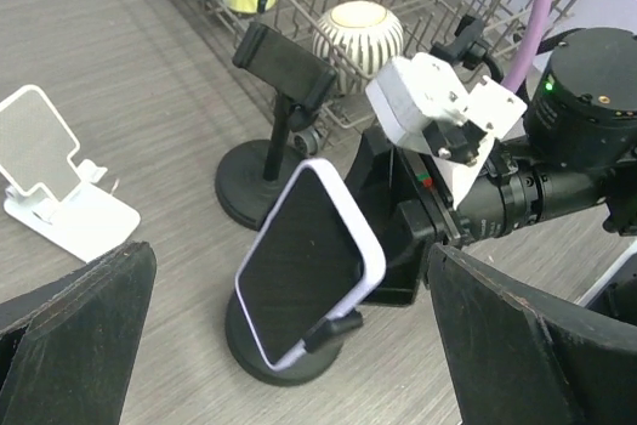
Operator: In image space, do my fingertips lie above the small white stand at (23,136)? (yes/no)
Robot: No.
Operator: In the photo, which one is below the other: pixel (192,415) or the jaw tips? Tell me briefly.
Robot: In the photo, pixel (192,415) is below the jaw tips.
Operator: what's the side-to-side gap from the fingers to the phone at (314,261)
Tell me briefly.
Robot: Looks like 1.1 centimetres right.
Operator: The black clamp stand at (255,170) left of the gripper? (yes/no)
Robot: Yes
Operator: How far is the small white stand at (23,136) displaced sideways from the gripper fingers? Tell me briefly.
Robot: Should be 21.0 centimetres left.
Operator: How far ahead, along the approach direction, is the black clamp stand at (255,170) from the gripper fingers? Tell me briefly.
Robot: 25.9 centimetres ahead.
